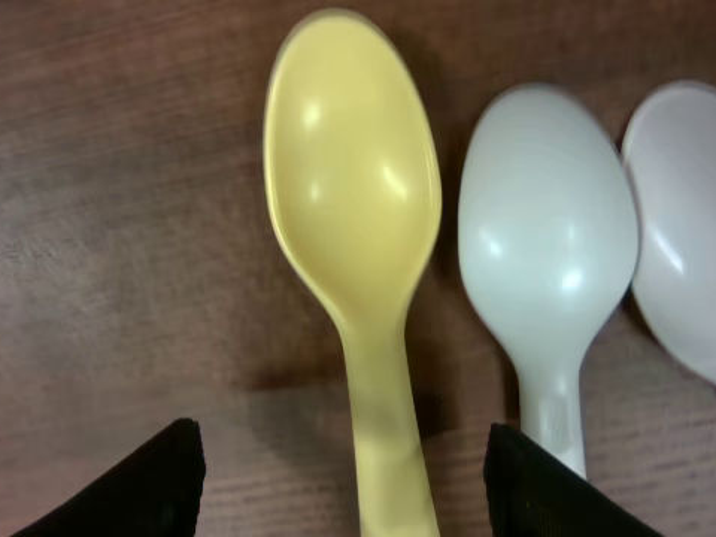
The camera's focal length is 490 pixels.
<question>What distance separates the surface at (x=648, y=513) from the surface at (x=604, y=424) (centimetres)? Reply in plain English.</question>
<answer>The straight-line distance between the surface at (x=648, y=513) and the surface at (x=604, y=424) is 2.4 cm.</answer>
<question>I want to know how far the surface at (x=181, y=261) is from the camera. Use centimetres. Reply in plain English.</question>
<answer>The depth of the surface at (x=181, y=261) is 10.5 cm.</answer>
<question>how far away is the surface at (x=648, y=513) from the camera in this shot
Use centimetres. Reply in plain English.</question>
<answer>Judging by eye, the surface at (x=648, y=513) is 11.1 cm from the camera.</answer>
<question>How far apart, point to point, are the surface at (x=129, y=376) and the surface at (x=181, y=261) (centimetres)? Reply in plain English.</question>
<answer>The segment joining the surface at (x=129, y=376) and the surface at (x=181, y=261) has a length of 3.0 cm.</answer>
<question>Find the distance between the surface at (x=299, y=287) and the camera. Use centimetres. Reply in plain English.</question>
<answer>Seen from the camera, the surface at (x=299, y=287) lies at a depth of 10.6 cm.</answer>
